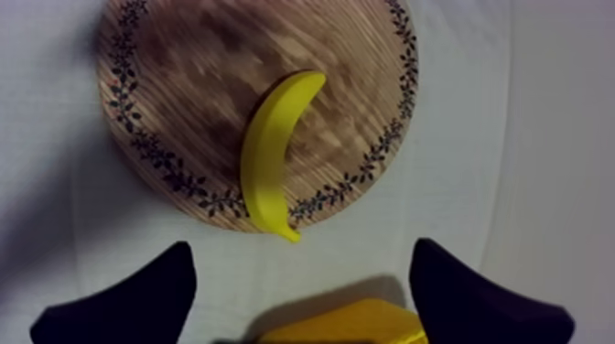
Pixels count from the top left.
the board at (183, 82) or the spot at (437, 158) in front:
The board at (183, 82).
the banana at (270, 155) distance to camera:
27 cm.
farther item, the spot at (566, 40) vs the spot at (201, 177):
The spot at (566, 40).
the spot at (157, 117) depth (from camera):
24 cm.
